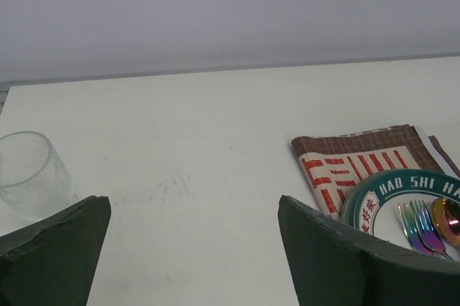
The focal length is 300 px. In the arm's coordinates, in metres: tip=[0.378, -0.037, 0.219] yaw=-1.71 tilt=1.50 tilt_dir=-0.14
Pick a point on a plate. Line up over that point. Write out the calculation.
Plate: pixel (392, 187)
Where the gripper would land: (187, 294)
Offset right in the picture ≈ 0.248 m
Offset up in the picture ≈ 0.118 m
Picture right, in the arm's axes = (cos(yaw), sin(yaw)) = (cos(-1.71), sin(-1.71)) = (-0.139, -0.990)
Picture up, in the arm's axes = (-sin(yaw), cos(yaw)) = (0.990, -0.139)
Move = offset right * picture right + offset up * picture up = 0.248 * (-0.139, -0.990) + 0.118 * (0.990, -0.139) = (0.082, -0.262) m
New position = tip + move = (0.378, -0.037) + (0.082, -0.262) = (0.460, -0.299) m
Distance to move = sqrt(0.082^2 + (-0.262)^2) = 0.275 m
Lined up before the move (within 0.02 m)? 0.275 >= 0.02, so no
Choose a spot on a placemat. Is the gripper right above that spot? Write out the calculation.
Placemat: pixel (345, 159)
Where the gripper would land: (187, 294)
Offset right in the picture ≈ 0.215 m
Offset up in the picture ≈ 0.175 m
Picture right, in the arm's axes = (cos(yaw), sin(yaw)) = (cos(-1.71), sin(-1.71)) = (-0.139, -0.990)
Picture up, in the arm's axes = (-sin(yaw), cos(yaw)) = (0.990, -0.139)
Move = offset right * picture right + offset up * picture up = 0.215 * (-0.139, -0.990) + 0.175 * (0.990, -0.139) = (0.143, -0.237) m
New position = tip + move = (0.378, -0.037) + (0.143, -0.237) = (0.521, -0.274) m
Distance to move = sqrt(0.143^2 + (-0.237)^2) = 0.277 m
Lined up (within 0.02 m)? 0.277 >= 0.02, so no
